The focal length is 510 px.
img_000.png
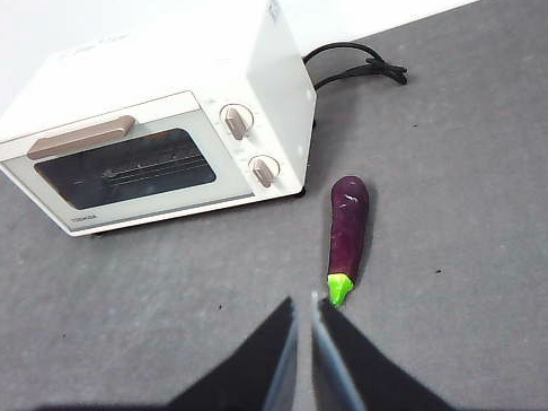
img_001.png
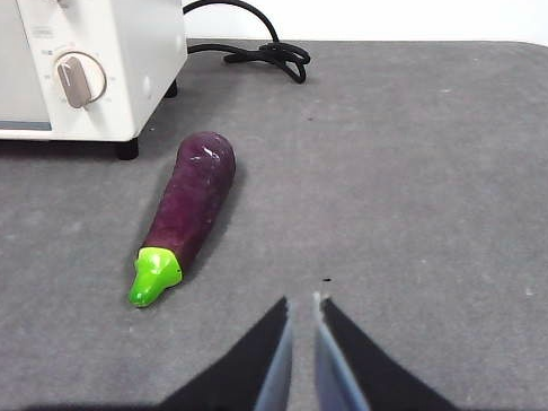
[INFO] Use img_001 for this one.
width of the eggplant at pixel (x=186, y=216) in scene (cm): 3
